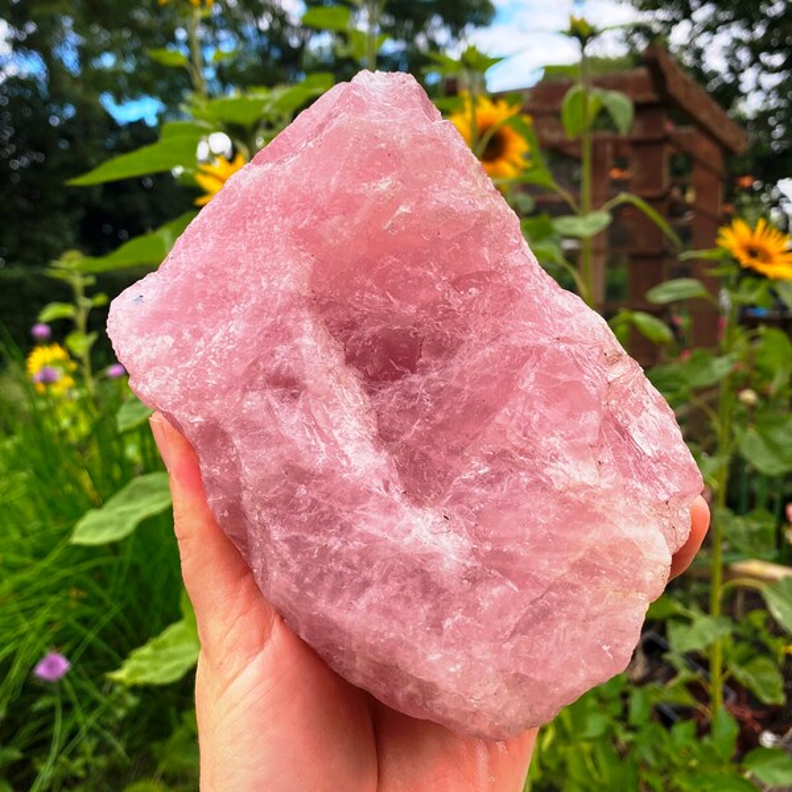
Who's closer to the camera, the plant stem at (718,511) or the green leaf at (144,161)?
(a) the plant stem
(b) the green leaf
b
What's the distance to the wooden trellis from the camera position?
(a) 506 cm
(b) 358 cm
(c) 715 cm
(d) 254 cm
d
